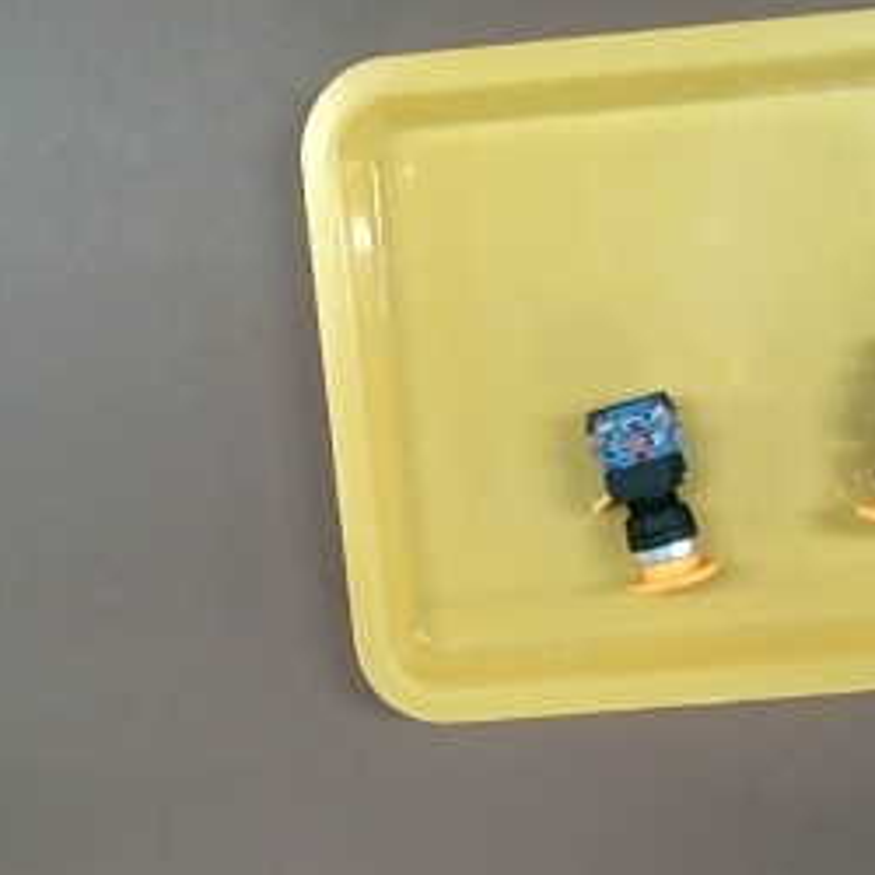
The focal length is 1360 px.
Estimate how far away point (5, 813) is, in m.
0.604
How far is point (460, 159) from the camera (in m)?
0.547
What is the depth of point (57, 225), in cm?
55.6
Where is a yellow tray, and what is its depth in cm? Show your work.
Location: (561, 229)
Edge pixels: (729, 27), (789, 693)
Size in pixels = sqrt((789 - 729)^2 + (693 - 27)^2) = 669 px
True size ≈ 26.3 cm
Depth = focal length * true size / size in pixels = 1360 * 26.3 / 669 = 53.5 cm
